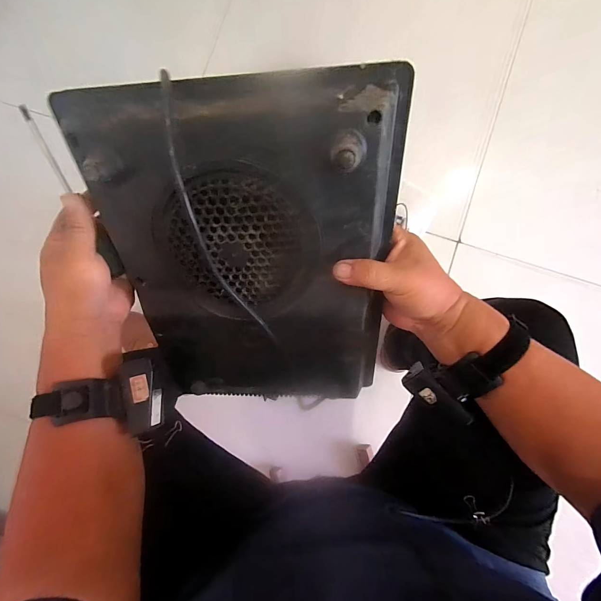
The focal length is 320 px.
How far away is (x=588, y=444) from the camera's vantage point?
0.245m

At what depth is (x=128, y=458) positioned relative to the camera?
28.8 cm

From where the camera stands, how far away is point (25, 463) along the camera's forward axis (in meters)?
0.260

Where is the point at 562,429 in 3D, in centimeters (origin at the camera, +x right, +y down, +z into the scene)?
(20.6, 10.2, 25.5)

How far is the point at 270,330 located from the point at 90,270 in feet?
0.584

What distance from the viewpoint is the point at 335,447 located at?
2.529ft

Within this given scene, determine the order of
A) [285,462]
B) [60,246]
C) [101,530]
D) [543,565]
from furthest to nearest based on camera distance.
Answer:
[285,462], [543,565], [60,246], [101,530]

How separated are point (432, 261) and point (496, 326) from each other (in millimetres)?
79

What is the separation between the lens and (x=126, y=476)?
279 mm

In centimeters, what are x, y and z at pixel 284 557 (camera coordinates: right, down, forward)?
(-1.4, 20.9, 25.3)

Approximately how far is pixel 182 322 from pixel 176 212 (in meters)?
0.129

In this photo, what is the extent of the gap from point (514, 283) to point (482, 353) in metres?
1.347

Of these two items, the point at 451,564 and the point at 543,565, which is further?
the point at 543,565

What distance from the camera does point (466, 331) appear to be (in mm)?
288

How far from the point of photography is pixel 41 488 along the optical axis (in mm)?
249

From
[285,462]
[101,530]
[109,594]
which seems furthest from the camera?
[285,462]

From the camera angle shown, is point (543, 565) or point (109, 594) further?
point (543, 565)

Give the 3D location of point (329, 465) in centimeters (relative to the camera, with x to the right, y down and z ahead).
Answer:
(6.9, 40.2, 76.8)

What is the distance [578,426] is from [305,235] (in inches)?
10.22

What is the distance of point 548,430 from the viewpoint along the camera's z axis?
0.262 meters

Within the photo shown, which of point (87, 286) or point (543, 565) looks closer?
point (87, 286)

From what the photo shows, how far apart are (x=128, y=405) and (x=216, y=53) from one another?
998 mm

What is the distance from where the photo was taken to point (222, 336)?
33.9 cm
